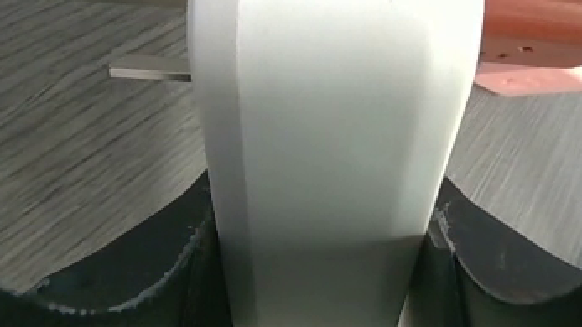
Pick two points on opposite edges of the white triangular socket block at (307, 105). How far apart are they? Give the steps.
Physical span ≈ 3.0 cm
Edges: (195, 97), (459, 118)
Apparent span = √((459 − 195)² + (118 − 97)²) = 265 px
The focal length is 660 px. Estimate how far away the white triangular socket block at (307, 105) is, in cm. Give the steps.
Depth = focal length × physical span / apparent span = 660 × 3.0 / 265 = 7.5 cm
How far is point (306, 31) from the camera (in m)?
0.069
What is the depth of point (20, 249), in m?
0.152
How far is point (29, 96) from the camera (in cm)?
15.7
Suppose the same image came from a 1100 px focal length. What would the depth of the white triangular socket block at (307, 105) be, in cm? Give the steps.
Depth = focal length × physical span / apparent span = 1100 × 3.0 / 265 = 12.5 cm
